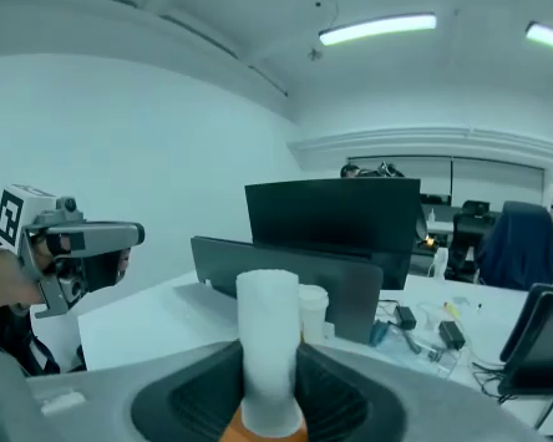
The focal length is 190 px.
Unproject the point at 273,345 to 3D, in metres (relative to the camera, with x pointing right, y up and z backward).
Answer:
(-0.001, -0.062, -0.082)

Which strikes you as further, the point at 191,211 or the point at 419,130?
the point at 419,130

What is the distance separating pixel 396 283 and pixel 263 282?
0.66 m

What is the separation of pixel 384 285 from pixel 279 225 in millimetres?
451

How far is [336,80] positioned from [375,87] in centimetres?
71.9

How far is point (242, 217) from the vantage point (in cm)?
241.3

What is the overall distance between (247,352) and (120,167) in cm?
180.2

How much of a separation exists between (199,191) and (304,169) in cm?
244.1

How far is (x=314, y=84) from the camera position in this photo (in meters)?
3.29

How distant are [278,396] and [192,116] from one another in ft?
7.55

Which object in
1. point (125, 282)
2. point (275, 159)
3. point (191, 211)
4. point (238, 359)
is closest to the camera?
point (238, 359)

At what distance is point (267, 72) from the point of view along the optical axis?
2941mm

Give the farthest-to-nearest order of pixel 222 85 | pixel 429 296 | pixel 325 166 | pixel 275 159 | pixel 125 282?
pixel 325 166, pixel 275 159, pixel 222 85, pixel 125 282, pixel 429 296

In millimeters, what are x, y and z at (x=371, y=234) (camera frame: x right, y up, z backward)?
(312, -39, -578)

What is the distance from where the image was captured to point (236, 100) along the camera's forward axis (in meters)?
2.33

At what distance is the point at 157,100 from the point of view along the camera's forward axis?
4.876 feet

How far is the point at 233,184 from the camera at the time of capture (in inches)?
90.41

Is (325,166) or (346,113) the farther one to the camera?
(325,166)

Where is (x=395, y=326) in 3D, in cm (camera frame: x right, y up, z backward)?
(35.0, -29.7, -43.9)

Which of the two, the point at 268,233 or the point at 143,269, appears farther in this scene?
the point at 143,269

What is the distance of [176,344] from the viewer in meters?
0.48

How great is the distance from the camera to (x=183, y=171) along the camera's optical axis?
175.1cm

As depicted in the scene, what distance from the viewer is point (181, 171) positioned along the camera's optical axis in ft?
5.67
